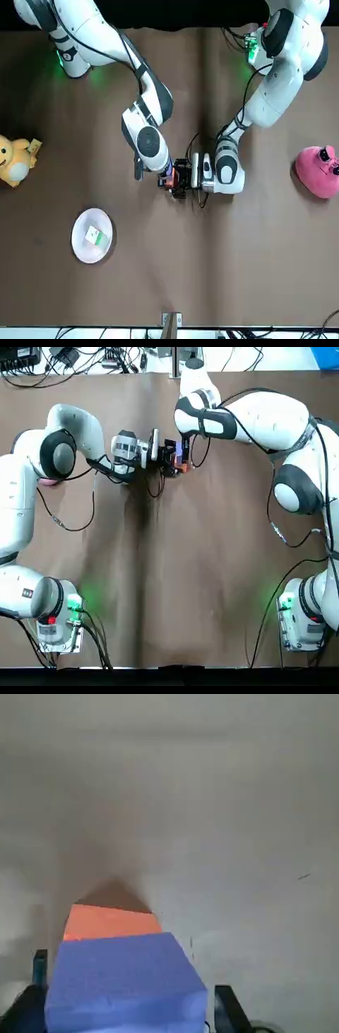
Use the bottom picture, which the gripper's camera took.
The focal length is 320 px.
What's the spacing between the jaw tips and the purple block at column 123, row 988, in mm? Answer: Looks like 40mm.
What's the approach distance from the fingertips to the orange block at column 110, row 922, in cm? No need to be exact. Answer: Around 5cm to go.
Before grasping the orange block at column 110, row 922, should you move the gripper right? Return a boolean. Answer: False
